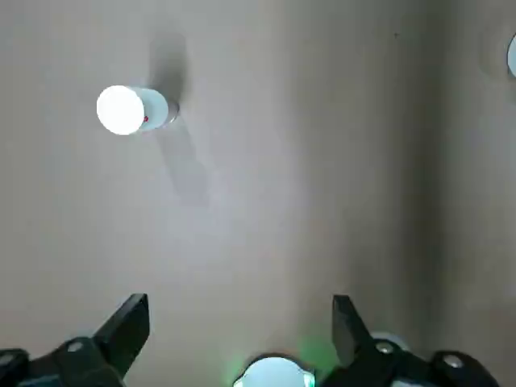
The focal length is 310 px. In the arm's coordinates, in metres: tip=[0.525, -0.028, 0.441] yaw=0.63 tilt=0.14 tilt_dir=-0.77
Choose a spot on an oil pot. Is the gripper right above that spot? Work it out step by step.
Oil pot: pixel (121, 110)
Going straight down, the gripper lands at: (253, 163)
Offset right in the image ≈ -0.160 m
Offset up in the image ≈ 0.095 m
Image right, in the arm's axes = (cos(yaw), sin(yaw)) = (cos(0.63), sin(0.63)) = (0.808, 0.589)
Image up, in the arm's axes = (-sin(yaw), cos(yaw)) = (-0.589, 0.808)
Move = offset right × image right + offset up × image up = -0.160 × (0.808, 0.589) + 0.095 × (-0.589, 0.808) = (-0.185, -0.017) m
New position = tip + move = (0.525, -0.028) + (-0.185, -0.017) = (0.340, -0.045) m
Length of the move = √((-0.185)² + (-0.017)²) = 0.186 m
Lined up (within 0.02 m)? 0.186 ≥ 0.02, so no
